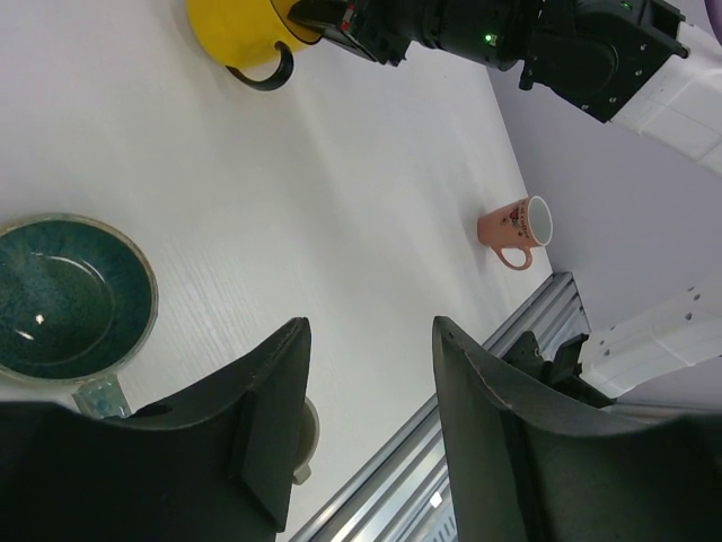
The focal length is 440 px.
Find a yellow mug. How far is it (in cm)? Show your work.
Pixel: (241, 33)
Edge pixels: (201, 45), (307, 45)
Apparent span = 307 - 201 = 106 px
True span ≈ 9.3 cm
Distance = focal length × true span / apparent span = 440 × 9.3 / 106 = 38.6 cm
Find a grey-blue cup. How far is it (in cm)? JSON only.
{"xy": [79, 287], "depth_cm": 29.5}
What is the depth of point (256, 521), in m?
0.08
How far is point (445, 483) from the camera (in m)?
0.53
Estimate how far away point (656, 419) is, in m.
0.81
